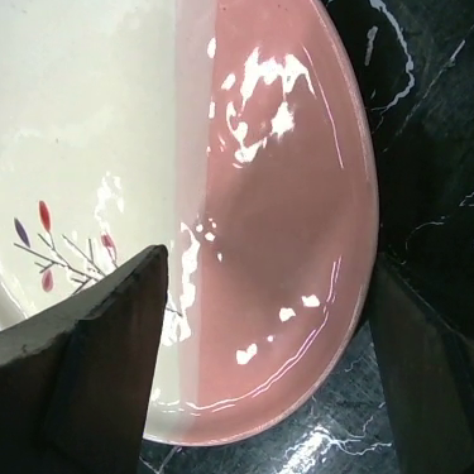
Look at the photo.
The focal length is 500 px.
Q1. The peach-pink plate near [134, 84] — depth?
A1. 16.8 cm

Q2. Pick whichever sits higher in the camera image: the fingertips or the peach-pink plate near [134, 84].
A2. the peach-pink plate near [134, 84]

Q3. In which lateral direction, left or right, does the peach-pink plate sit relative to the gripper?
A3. left

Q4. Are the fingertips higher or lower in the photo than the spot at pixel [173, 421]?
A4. higher

